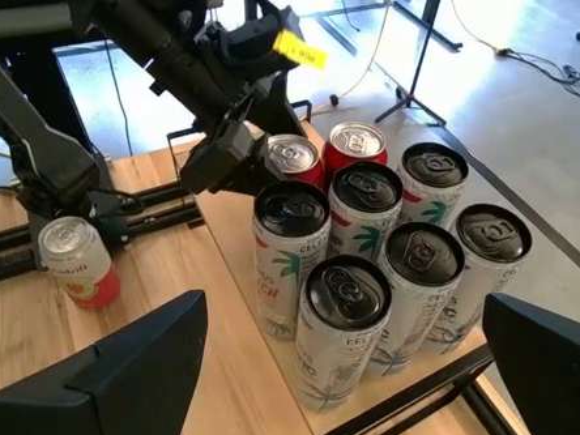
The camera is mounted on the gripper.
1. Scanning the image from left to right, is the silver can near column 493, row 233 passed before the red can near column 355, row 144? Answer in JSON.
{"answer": "no"}
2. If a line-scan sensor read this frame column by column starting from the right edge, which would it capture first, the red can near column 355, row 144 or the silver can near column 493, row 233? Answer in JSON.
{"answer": "the silver can"}
